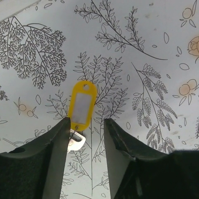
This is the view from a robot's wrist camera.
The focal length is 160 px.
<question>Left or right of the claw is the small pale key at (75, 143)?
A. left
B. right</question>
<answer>A.</answer>
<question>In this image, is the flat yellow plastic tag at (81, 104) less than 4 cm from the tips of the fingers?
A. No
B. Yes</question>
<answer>B.</answer>
